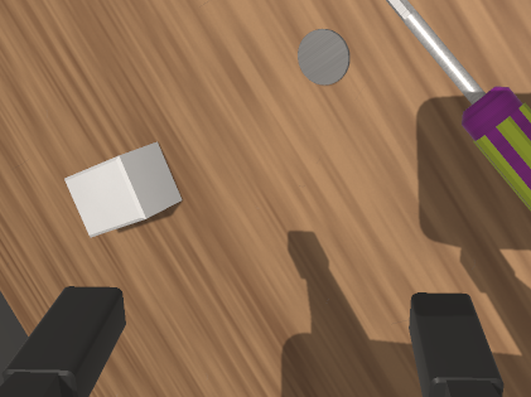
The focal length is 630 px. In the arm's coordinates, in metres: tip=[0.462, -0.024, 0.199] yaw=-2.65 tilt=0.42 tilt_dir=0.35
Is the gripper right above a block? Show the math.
Block: pixel (124, 189)
Where the gripper would land: (443, 141)
Offset right in the picture ≈ -0.127 m
Offset up in the picture ≈ -0.031 m
Picture right, in the arm's axes = (cos(yaw), sin(yaw)) = (cos(-2.65), sin(-2.65)) = (-0.882, -0.472)
Picture up, in the arm's axes = (-sin(yaw), cos(yaw)) = (0.472, -0.882)
Move = offset right * picture right + offset up * picture up = -0.127 * (-0.882, -0.472) + (-0.031) * (0.472, -0.882) = (0.097, 0.087) m
Goal = tip + move = (0.462, -0.024) + (0.097, 0.087) = (0.559, 0.063) m
Distance to move = sqrt(0.097^2 + 0.087^2) = 0.130 m
Lined up (within 0.02 m)? 0.130 >= 0.02, so no
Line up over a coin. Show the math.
Coin: pixel (323, 57)
Where the gripper would land: (443, 141)
Offset right in the picture ≈ -0.047 m
Offset up in the picture ≈ 0.027 m
Picture right, in the arm's axes = (cos(yaw), sin(yaw)) = (cos(-2.65), sin(-2.65)) = (-0.882, -0.472)
Picture up, in the arm's axes = (-sin(yaw), cos(yaw)) = (0.472, -0.882)
Move = offset right * picture right + offset up * picture up = -0.047 * (-0.882, -0.472) + 0.027 * (0.472, -0.882) = (0.054, -0.002) m
Goal = tip + move = (0.462, -0.024) + (0.054, -0.002) = (0.516, -0.026) m
Distance to move = sqrt(0.054^2 + (-0.002)^2) = 0.054 m
Already lined up (within 0.02 m)? 0.054 >= 0.02, so no
